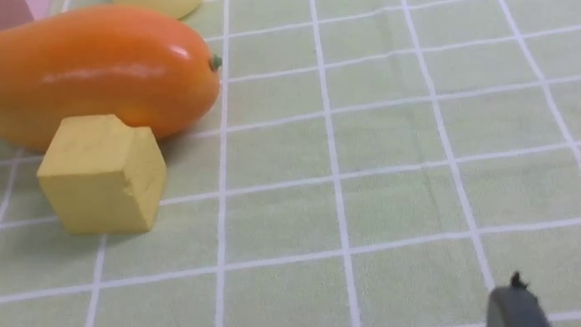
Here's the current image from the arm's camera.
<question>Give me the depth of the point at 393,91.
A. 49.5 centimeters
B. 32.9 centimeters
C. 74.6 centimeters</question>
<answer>B.</answer>
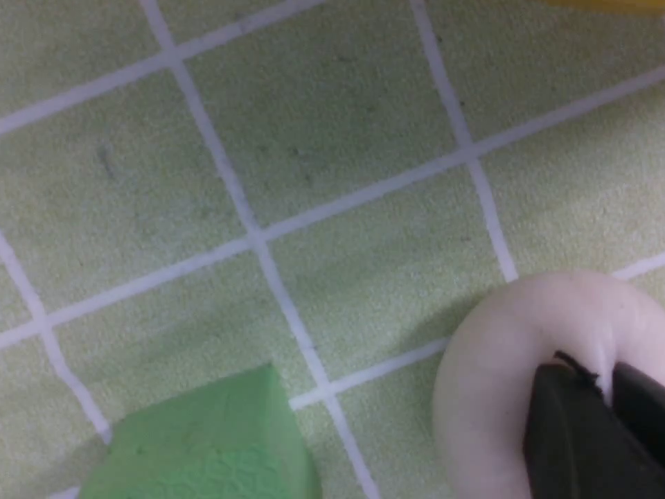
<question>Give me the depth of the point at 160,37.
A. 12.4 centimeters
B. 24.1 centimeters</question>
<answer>A.</answer>
